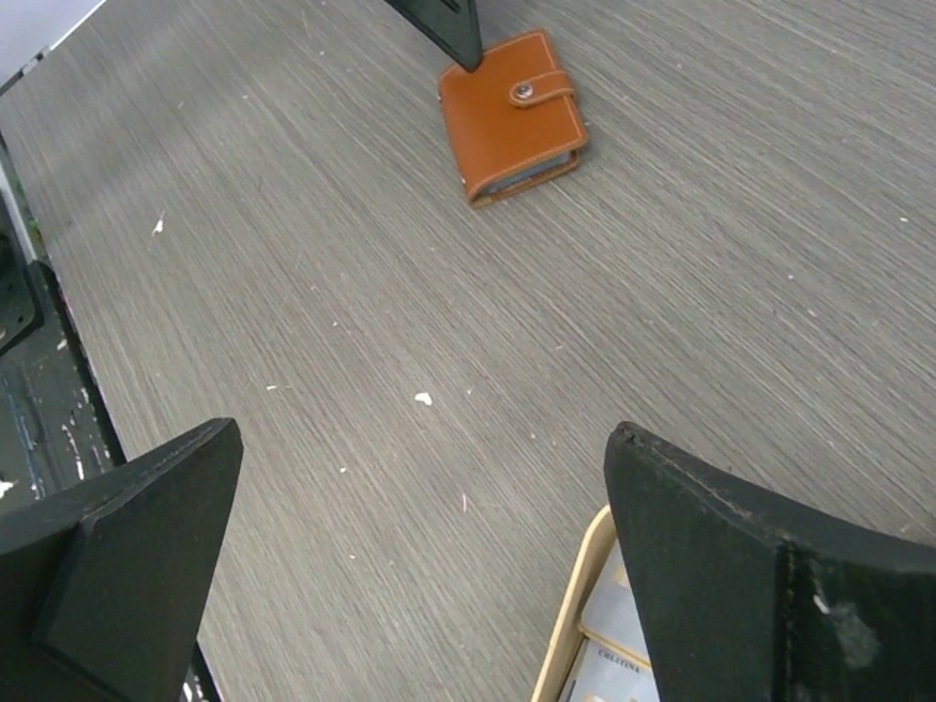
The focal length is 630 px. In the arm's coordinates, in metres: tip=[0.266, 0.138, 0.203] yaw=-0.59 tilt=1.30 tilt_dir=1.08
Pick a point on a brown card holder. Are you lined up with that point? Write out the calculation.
Brown card holder: pixel (516, 130)
Spot straight below the gripper: (543, 539)
Offset right in the picture ~ 0.005 m, ignoring height (the point only appears left of the landing spot because of the viewpoint)
Offset up in the picture ~ 0.235 m
Picture right, in the arm's axes = (cos(yaw), sin(yaw)) = (cos(-0.59), sin(-0.59)) = (0.831, -0.556)
Picture up, in the arm's axes = (-sin(yaw), cos(yaw)) = (0.556, 0.831)
Move = offset right * picture right + offset up * picture up = 0.005 * (0.831, -0.556) + 0.235 * (0.556, 0.831) = (0.135, 0.193) m
New position = tip + move = (0.266, 0.138) + (0.135, 0.193) = (0.401, 0.331) m
Length of the move = sqrt(0.135**2 + 0.193**2) = 0.236 m
Lined up (within 0.02 m)? 0.236 >= 0.02, so no
